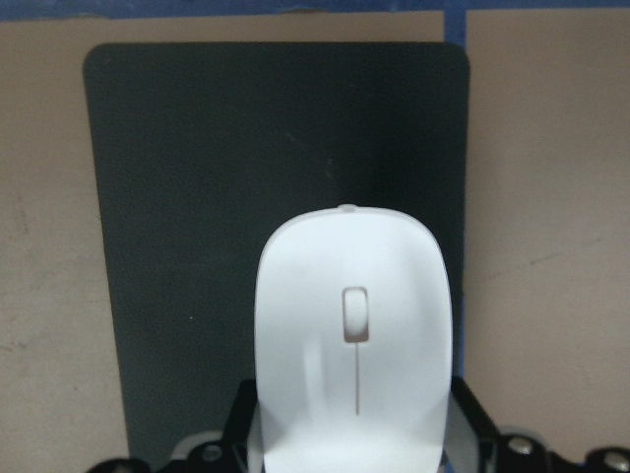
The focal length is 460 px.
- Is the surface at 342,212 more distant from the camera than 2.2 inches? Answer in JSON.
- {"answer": true}
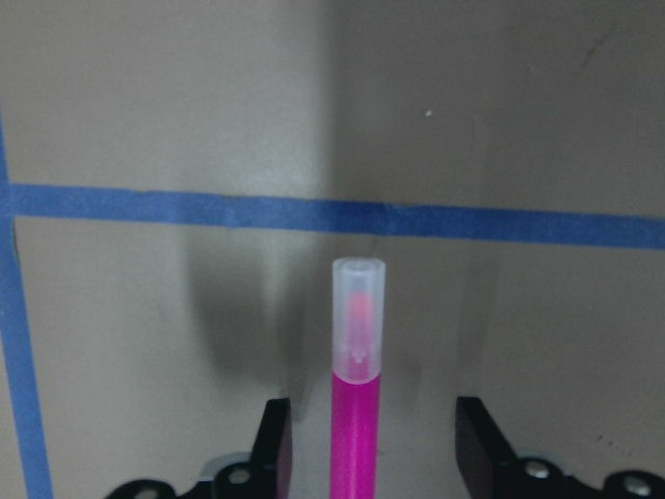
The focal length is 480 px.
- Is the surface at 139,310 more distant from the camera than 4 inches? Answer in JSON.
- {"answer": true}
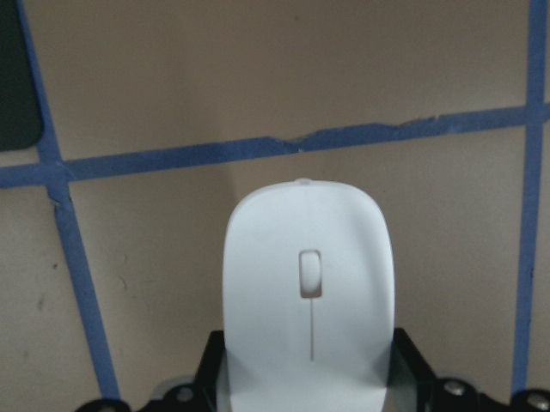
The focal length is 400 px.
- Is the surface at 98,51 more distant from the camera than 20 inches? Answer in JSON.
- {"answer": false}
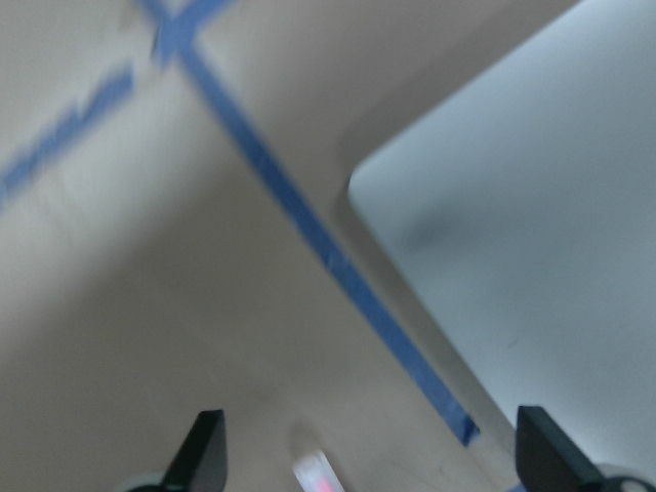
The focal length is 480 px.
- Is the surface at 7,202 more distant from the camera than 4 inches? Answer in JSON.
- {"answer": true}
